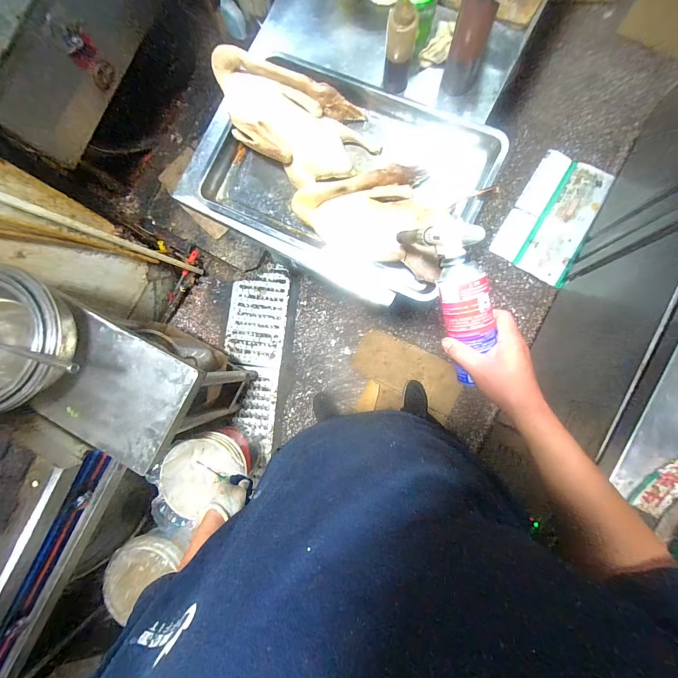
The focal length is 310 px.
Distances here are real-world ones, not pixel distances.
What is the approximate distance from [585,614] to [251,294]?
148.5 centimetres

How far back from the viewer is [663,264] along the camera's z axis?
2.916ft

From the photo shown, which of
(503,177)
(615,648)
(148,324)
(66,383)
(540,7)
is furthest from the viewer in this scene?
(503,177)

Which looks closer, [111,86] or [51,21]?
[51,21]

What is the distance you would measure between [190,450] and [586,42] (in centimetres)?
263.7

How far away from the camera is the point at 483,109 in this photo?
71.8 centimetres

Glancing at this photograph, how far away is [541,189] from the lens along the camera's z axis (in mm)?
1440

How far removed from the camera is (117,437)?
837 millimetres

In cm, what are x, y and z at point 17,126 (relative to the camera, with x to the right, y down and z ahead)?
(-119.5, -79.0, 116.9)

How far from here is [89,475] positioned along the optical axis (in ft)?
2.785

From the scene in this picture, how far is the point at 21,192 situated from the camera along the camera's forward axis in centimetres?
87.6

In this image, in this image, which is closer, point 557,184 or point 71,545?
point 71,545

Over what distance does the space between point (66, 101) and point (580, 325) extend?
216.5cm

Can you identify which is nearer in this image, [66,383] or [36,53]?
[66,383]

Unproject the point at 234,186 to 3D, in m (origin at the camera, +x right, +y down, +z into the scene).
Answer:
(-0.253, -0.369, 0.758)

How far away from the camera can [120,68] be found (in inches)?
52.97

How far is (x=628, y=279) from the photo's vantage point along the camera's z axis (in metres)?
1.002

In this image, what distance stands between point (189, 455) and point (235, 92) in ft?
3.915

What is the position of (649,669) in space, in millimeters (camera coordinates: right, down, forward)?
(271, 289, 275)

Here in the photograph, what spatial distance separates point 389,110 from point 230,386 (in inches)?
42.27

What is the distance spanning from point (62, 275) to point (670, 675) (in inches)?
60.96

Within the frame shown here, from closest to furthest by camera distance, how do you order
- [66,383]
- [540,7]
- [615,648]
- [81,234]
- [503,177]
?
1. [615,648]
2. [540,7]
3. [66,383]
4. [81,234]
5. [503,177]

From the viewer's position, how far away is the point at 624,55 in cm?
153.9
